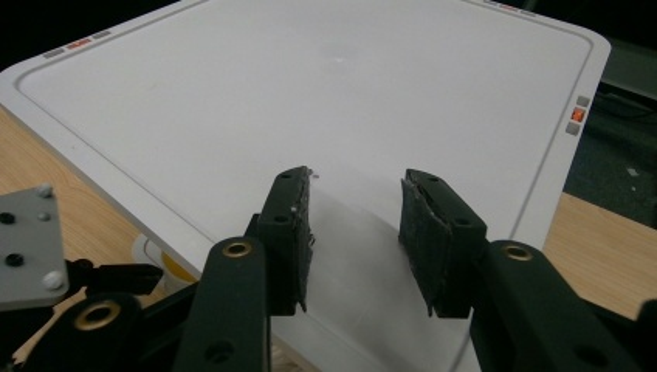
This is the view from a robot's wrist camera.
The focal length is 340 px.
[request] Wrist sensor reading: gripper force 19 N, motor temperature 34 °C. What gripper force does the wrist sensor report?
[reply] The wrist sensor reports a gripper force of 19 N.
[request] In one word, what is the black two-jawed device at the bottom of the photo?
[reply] Gripper
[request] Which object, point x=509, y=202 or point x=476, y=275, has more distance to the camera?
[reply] Point x=509, y=202
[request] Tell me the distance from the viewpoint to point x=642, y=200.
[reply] 1.194 metres
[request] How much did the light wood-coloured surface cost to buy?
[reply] Can't tell from the photo
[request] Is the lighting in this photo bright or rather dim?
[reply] The lighting is rather dim, with a very dark background.
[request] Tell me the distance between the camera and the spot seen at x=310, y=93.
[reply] 0.166 metres
